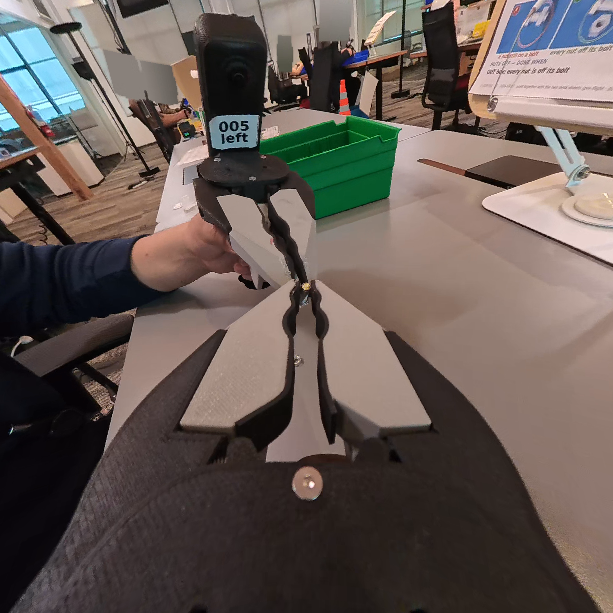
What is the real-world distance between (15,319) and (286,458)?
0.393 m

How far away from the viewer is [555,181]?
1.243 ft

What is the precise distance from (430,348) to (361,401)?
0.613 ft

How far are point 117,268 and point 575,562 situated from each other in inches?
18.32

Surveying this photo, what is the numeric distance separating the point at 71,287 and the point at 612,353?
56.2 centimetres

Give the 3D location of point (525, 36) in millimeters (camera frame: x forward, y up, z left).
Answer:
(264, 277, -224)

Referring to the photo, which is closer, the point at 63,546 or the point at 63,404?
the point at 63,546

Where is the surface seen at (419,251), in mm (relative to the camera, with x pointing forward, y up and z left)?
(332, 71, -146)

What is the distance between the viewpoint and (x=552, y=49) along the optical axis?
0.798ft

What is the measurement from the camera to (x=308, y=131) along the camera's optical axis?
1.730 ft

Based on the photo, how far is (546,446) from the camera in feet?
0.538

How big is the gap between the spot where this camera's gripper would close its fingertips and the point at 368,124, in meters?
0.454

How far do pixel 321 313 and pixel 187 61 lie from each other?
1887 millimetres

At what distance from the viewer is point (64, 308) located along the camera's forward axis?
0.348 meters

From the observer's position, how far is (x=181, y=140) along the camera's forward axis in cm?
189.7

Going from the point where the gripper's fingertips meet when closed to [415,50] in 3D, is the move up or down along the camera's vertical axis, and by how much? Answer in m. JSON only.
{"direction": "up", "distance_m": 4.955}

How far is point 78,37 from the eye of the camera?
14.344ft

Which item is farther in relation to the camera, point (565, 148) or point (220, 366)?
point (565, 148)

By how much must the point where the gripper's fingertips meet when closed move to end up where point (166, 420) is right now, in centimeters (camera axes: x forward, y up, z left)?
(-8.8, -4.3, 3.5)

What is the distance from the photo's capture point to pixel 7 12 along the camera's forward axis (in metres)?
3.691

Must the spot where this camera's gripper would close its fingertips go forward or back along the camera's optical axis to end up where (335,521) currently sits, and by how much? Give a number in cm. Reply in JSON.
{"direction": "back", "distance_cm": 10.8}

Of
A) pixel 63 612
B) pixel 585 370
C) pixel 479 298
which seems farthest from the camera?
pixel 479 298

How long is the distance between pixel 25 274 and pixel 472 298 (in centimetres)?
52.2

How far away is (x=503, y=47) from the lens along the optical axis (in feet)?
0.933

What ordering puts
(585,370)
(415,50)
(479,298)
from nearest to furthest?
(585,370), (479,298), (415,50)

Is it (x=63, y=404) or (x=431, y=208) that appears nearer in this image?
(x=63, y=404)

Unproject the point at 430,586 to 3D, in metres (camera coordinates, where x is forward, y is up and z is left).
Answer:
(0.038, -0.042, -0.018)
